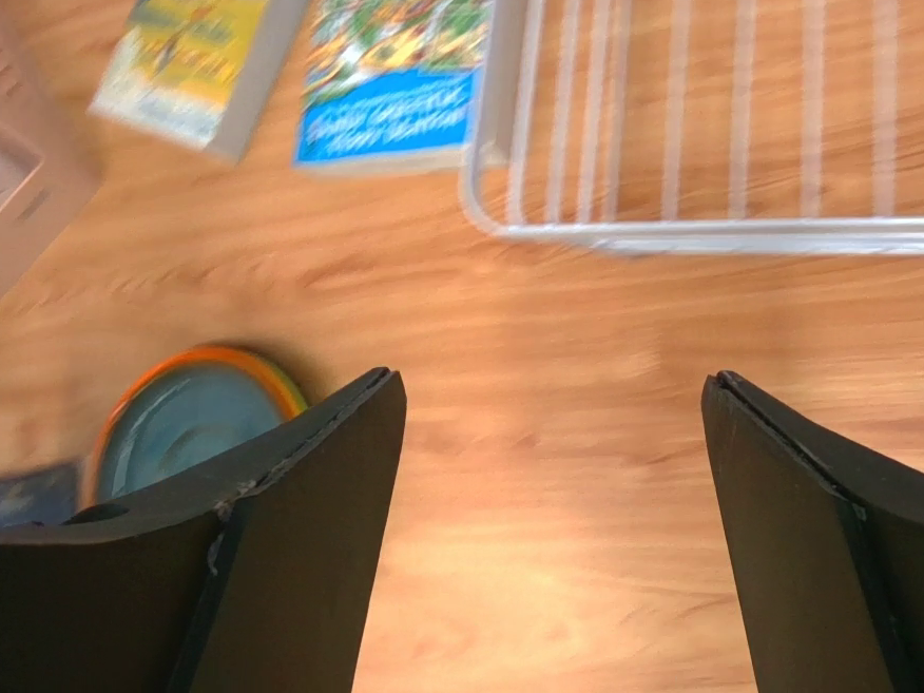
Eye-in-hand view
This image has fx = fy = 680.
<question>Determine whether the dish rack located at (842, 100) is within 100 mm of the end-effector fingertips.</question>
<answer>No.</answer>
